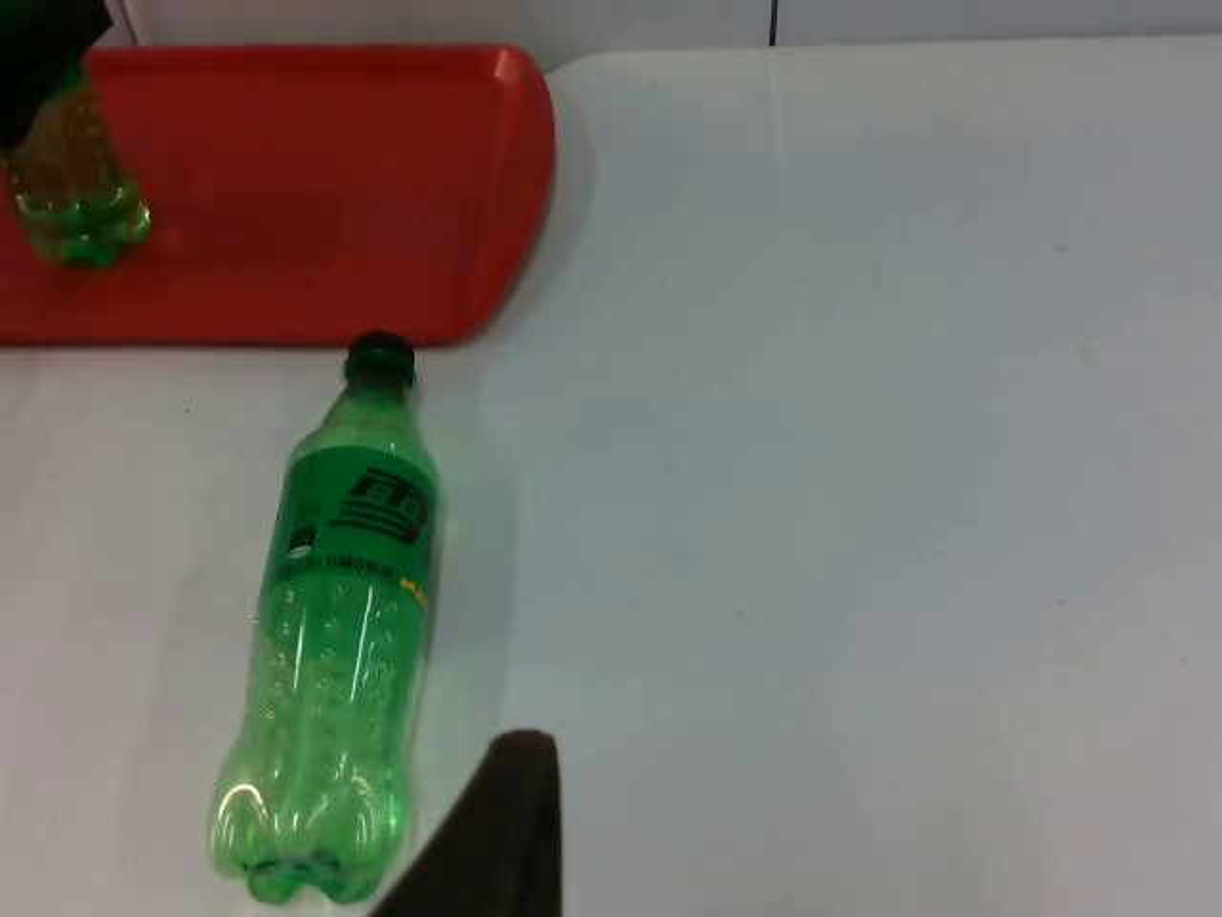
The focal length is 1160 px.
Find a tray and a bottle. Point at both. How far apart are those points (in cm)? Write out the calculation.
Tray: pixel (340, 191), depth ≈ 64.7 cm
Bottle: pixel (312, 807), depth ≈ 37.6 cm
Difference in the image plane ≈ 27.3 cm
Depth difference = 64.7 - 37.6 = 27.1 cm
Distance = sqrt(difference in the image plane^2 + depth difference^2) = sqrt(27.3^2 + 27.1^2) = 38.5 cm
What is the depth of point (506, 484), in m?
0.515
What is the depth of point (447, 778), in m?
0.426
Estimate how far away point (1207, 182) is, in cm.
63.6
